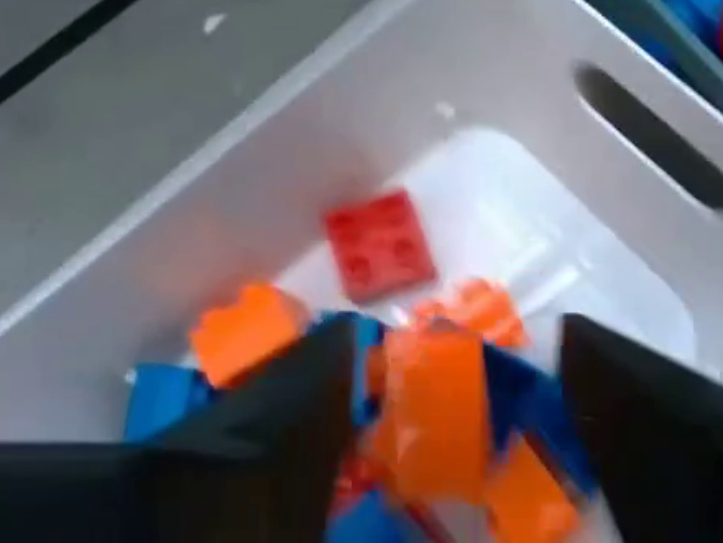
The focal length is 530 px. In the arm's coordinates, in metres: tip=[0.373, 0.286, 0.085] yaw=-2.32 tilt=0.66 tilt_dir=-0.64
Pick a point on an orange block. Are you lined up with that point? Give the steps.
Orange block: at (437, 412)
Going straight down, the gripper lands at: (458, 358)
Gap right in the picture ~ -0.005 m
Gap up in the picture ~ -0.013 m
Picture right, in the arm's axes = (cos(yaw), sin(yaw)) = (cos(-2.32), sin(-2.32)) = (-0.681, -0.732)
Picture up, in the arm's axes = (-sin(yaw), cos(yaw)) = (0.732, -0.681)
Move = gap right * picture right + gap up * picture up = -0.005 * (-0.681, -0.732) + (-0.013) * (0.732, -0.681) = (-0.006, 0.013) m
New position = tip + move = (0.373, 0.286) + (-0.006, 0.013) = (0.367, 0.299) m
Distance to move = sqrt((-0.006)**2 + 0.013**2) = 0.014 m
Lined up (within 0.02 m)? 0.014 < 0.02, so yes
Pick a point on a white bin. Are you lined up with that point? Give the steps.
White bin: at (700, 287)
Going straight down, the gripper lands at: (458, 358)
Gap right in the picture ~ 0.079 m
Gap up in the picture ~ 0.025 m
Picture right, in the arm's axes = (cos(yaw), sin(yaw)) = (cos(-2.32), sin(-2.32)) = (-0.681, -0.732)
Picture up, in the arm's axes = (-sin(yaw), cos(yaw)) = (0.732, -0.681)
Move = gap right * picture right + gap up * picture up = 0.079 * (-0.681, -0.732) + 0.025 * (0.732, -0.681) = (-0.035, -0.075) m
New position = tip + move = (0.373, 0.286) + (-0.035, -0.075) = (0.338, 0.211) m
Distance to move = sqrt((-0.035)**2 + (-0.075)**2) = 0.083 m
Lined up (within 0.02 m)? 0.083 >= 0.02, so no
